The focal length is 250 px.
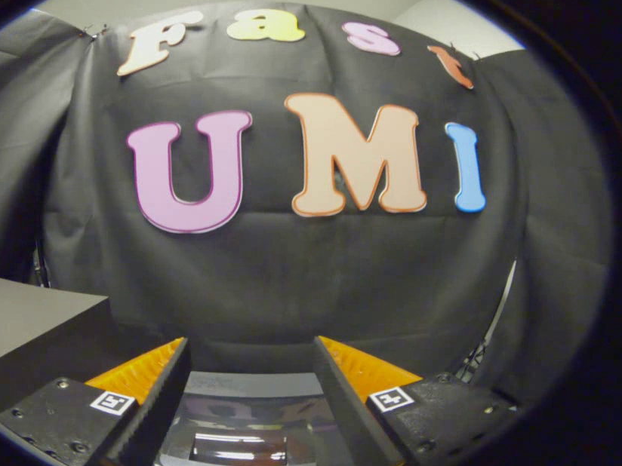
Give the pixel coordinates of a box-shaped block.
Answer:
[10, 323]

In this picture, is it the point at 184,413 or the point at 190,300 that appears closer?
the point at 184,413

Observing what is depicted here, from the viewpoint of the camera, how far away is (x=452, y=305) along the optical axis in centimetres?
55.7

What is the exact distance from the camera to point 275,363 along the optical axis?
48.4 centimetres

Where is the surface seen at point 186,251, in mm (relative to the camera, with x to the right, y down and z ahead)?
(-237, 40, 431)

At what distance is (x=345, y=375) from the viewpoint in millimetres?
97

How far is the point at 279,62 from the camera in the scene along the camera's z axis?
41.5cm

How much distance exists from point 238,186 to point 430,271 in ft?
1.544

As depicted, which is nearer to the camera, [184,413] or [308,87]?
[184,413]

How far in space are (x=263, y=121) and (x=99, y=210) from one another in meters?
0.420

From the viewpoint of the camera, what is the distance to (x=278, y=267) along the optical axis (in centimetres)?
46.2

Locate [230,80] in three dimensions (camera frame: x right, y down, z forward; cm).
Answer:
(-14.4, -36.9, 40.2)

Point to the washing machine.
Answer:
(251, 392)

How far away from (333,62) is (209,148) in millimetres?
366

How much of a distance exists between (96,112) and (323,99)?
1.802ft

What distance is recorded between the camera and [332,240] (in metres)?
0.474

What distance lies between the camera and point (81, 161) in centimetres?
37.0

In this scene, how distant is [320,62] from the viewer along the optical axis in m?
0.430
